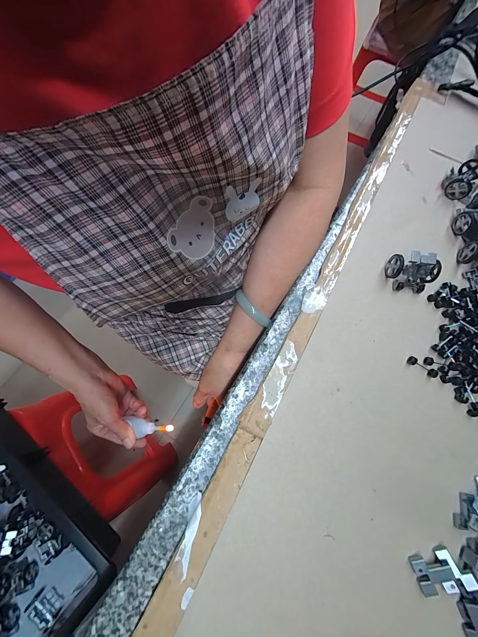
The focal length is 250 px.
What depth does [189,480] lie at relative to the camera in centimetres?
24.1

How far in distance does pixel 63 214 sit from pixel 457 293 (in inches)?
15.40

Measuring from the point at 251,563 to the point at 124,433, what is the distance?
0.780 feet

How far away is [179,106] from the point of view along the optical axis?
130 millimetres

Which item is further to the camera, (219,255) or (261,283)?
(261,283)

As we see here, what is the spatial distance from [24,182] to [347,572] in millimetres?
379

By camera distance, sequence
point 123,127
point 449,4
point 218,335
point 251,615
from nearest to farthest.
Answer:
1. point 123,127
2. point 251,615
3. point 218,335
4. point 449,4

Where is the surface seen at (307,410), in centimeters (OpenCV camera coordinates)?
(7.0, 9.5, 25.6)

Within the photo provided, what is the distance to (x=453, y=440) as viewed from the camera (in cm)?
25.4

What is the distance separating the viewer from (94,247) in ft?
0.566

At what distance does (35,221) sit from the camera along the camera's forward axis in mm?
148

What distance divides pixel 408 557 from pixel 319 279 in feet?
0.924

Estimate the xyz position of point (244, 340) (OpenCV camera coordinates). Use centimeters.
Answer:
(0.7, 2.9, 32.3)

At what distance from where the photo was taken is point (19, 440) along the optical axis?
41.8 cm

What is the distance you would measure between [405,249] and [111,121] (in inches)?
13.17

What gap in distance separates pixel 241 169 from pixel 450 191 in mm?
331

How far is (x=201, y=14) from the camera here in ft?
0.428

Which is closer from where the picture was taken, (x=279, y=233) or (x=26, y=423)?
(x=279, y=233)

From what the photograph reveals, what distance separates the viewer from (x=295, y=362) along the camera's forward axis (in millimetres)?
269

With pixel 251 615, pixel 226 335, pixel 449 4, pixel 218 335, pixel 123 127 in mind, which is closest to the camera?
pixel 123 127

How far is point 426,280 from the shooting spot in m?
0.291

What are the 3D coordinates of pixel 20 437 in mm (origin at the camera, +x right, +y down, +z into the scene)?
(-380, 207, 428)

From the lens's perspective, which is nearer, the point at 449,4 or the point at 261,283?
the point at 261,283
